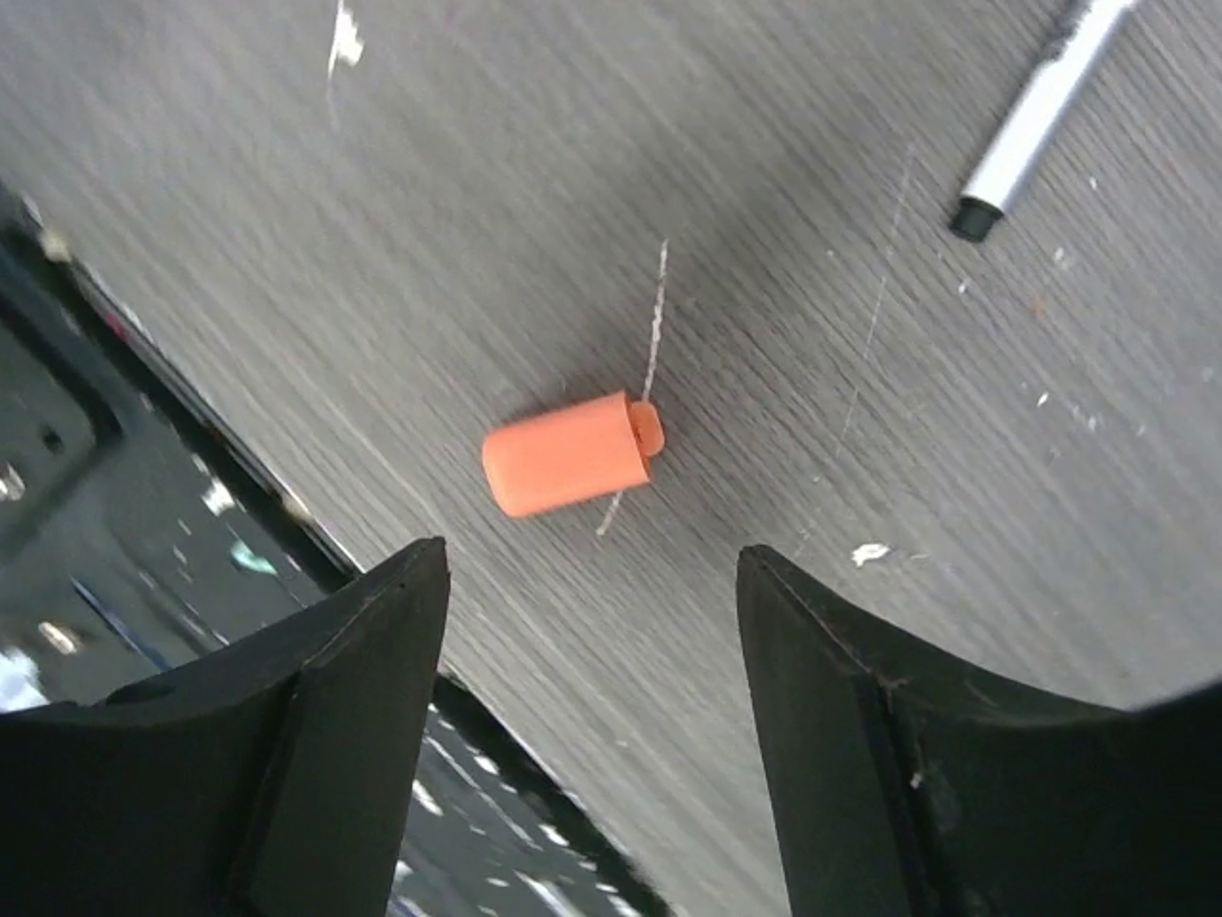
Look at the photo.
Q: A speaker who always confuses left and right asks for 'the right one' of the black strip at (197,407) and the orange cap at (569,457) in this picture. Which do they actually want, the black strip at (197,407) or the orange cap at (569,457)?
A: the black strip
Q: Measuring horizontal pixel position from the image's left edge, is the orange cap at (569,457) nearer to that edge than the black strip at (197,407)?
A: no
